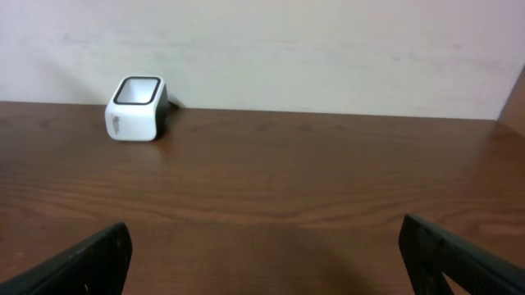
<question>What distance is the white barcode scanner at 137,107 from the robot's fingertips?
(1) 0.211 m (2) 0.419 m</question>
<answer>(2) 0.419 m</answer>
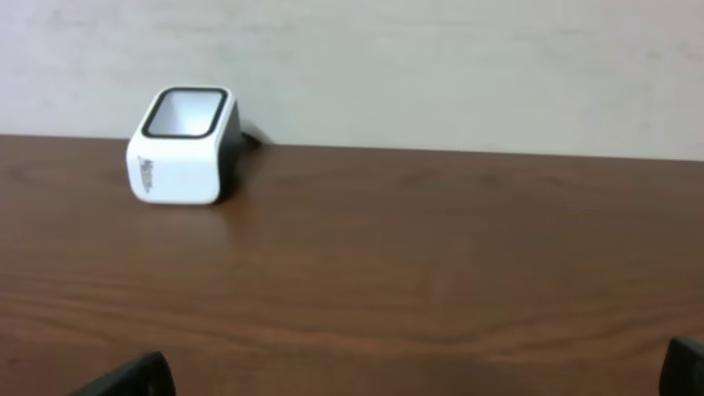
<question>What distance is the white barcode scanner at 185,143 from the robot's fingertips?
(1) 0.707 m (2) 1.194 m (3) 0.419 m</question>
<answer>(3) 0.419 m</answer>
